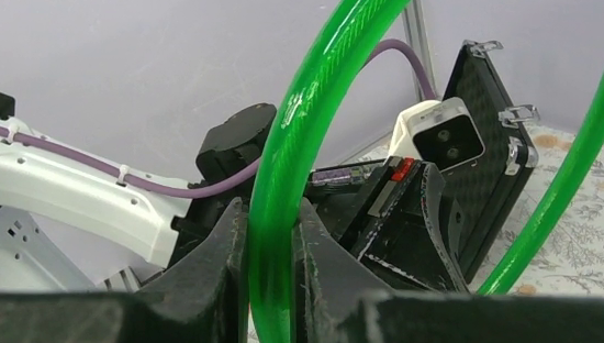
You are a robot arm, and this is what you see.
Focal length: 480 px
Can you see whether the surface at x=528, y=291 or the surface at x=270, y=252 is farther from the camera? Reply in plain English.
Probably the surface at x=528, y=291.
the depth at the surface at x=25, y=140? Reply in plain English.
Close to 36.9 cm.
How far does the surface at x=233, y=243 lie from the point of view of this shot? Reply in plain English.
Its depth is about 10.4 cm.
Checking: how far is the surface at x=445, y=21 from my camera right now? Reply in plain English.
92.9 cm from the camera.
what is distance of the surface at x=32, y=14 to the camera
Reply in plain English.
63.0 cm.
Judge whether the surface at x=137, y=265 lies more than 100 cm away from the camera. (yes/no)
No
